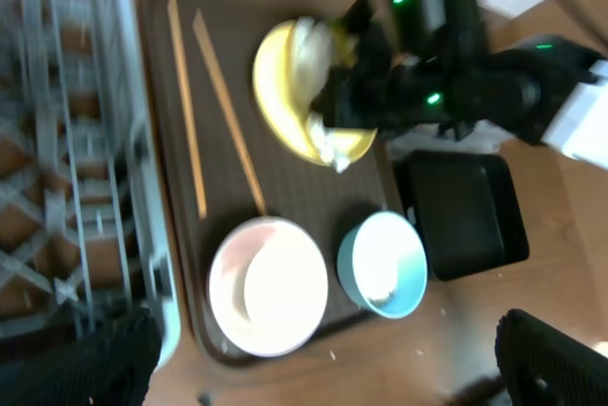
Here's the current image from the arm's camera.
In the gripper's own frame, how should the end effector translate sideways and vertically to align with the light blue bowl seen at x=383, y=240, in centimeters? right by 7.8 cm, down by 18.7 cm
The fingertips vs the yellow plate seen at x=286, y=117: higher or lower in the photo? lower
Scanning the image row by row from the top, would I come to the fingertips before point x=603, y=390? yes
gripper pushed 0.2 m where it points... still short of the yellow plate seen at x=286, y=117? yes
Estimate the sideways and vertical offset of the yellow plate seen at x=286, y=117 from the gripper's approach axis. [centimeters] left by 4.4 cm, down by 3.9 cm
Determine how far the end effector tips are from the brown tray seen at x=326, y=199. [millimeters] approximately 370 mm
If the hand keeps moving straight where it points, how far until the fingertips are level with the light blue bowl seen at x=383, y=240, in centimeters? approximately 33.9 cm
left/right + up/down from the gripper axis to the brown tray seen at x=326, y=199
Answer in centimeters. right by 0.5 cm, down by 13.3 cm
